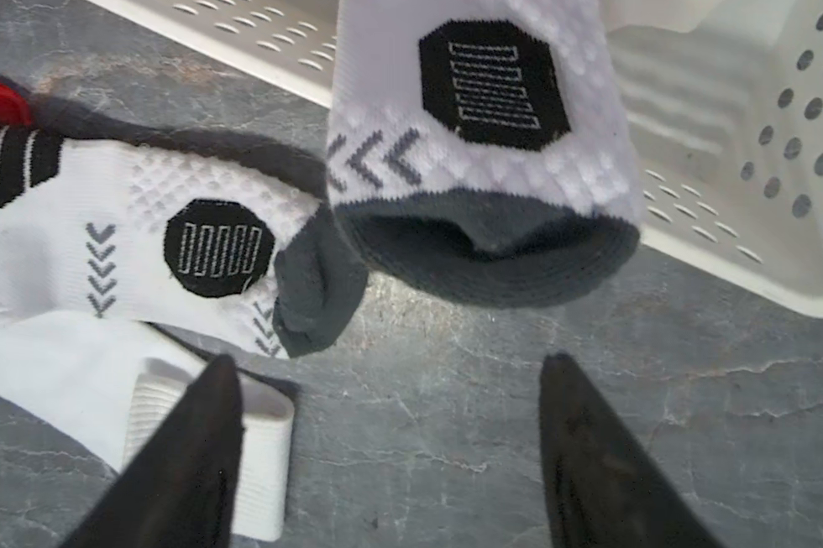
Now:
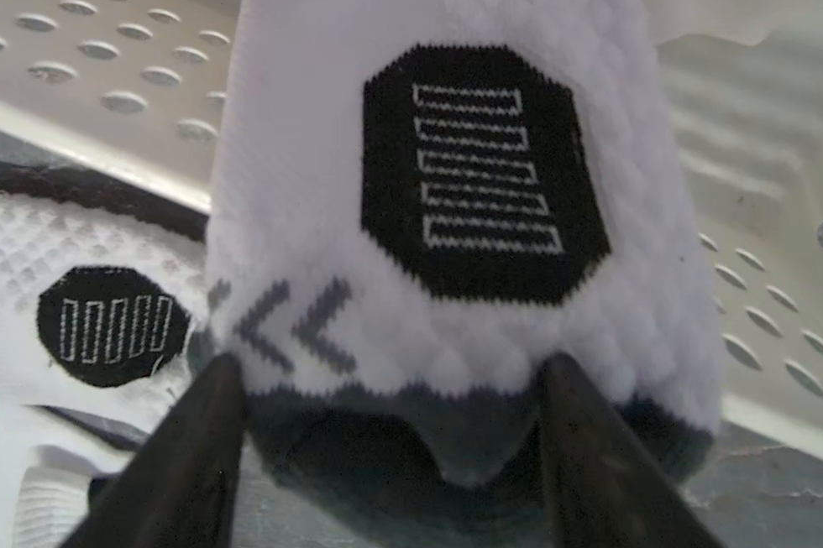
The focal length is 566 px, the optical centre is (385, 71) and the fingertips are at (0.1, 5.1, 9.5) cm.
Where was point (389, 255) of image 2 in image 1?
[439, 122]
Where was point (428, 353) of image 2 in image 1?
[466, 170]
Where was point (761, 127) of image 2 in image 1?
[699, 98]
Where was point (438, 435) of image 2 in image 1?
[472, 221]
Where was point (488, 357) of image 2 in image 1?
[500, 176]
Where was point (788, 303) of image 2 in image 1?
[710, 211]
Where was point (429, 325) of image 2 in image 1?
[465, 155]
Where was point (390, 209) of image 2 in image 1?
[439, 101]
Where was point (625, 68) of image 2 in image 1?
[582, 32]
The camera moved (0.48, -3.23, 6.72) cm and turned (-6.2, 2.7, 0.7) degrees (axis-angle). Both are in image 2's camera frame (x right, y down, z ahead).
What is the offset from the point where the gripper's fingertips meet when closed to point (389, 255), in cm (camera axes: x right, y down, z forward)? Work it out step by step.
Same point in image 1: (439, 122)
Lens distortion: small
Corrected for the turn = (439, 122) rotated by (6.2, -2.7, -0.7) degrees = (412, 60)
Parallax in y = 60 - 255 = -195 px
Pixels from centre = 60 - 71 = -11 px
Depth = (focal length * move down - pixels from centre * move ahead) / parallax = (566 * (-3.23) - (-11) * 6.72) / (-195) = (-1828.18 - (-73.92)) / (-195) = -1754.26 / (-195) = 9.0 cm
Right of the camera ≈ 0.1 cm
Down from the camera ≈ 2.7 cm
Offset = (right, down, depth) - fingertips = (0.1, 2.7, 9.0) - (0.1, 5.1, 9.5) = (0.0, -2.4, -0.5) cm
Would the fingertips close on that exact spot? no
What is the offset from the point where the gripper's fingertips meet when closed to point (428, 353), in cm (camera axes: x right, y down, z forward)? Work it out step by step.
Same point in image 1: (466, 170)
Lens distortion: small
Corrected for the turn = (466, 170) rotated by (6.2, -2.7, -0.7) degrees = (439, 107)
Parallax in y = 107 - 353 = -246 px
Pixels from centre = 107 - 71 = 36 px
Depth = (focal length * move down - pixels from centre * move ahead) / parallax = (566 * (-3.23) - 36 * 6.72) / (-246) = (-1828.18 - 241.92) / (-246) = -2070.1 / (-246) = 8.4 cm
Right of the camera ≈ 0.6 cm
Down from the camera ≈ 3.9 cm
Offset = (right, down, depth) - fingertips = (0.6, 3.9, 8.4) - (0.1, 5.1, 9.5) = (0.5, -1.2, -1.1) cm
Would the fingertips close on that exact spot? maybe
